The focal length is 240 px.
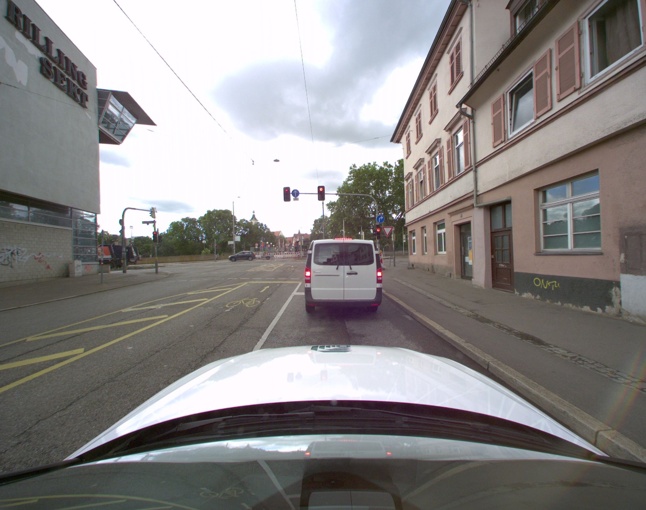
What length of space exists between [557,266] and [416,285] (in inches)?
180

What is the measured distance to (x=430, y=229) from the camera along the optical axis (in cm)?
1437

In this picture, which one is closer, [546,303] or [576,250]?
[576,250]

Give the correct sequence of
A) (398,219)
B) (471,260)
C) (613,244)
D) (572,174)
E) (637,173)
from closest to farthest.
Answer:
(637,173)
(613,244)
(572,174)
(471,260)
(398,219)

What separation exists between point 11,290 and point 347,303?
16607mm

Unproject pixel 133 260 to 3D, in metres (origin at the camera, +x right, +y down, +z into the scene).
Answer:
(-28.65, 0.99, 35.78)

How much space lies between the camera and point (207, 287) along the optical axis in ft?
34.7

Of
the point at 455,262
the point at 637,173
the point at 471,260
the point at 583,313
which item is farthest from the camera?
the point at 455,262

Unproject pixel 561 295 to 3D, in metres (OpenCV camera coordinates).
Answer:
(5.90, 1.05, 6.09)

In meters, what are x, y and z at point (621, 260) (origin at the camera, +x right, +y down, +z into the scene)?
(5.91, 0.15, 4.86)

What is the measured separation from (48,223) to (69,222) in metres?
1.49

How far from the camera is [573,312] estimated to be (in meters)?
5.42

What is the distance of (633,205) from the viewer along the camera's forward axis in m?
4.63

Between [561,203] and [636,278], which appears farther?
[561,203]

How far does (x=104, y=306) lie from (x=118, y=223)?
18239 millimetres

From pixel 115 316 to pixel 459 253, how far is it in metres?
12.7

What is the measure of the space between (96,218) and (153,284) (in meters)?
12.2

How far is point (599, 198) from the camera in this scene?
5.20 meters

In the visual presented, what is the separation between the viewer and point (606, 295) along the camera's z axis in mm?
5108

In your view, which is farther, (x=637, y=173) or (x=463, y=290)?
(x=463, y=290)

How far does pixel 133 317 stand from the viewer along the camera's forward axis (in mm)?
5916

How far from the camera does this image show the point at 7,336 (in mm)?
4778

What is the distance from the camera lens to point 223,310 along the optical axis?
646 cm
